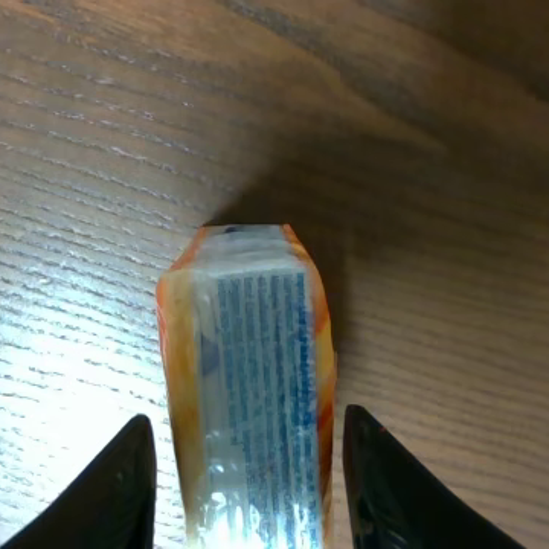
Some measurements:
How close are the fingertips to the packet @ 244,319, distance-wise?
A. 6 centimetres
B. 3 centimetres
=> B. 3 centimetres
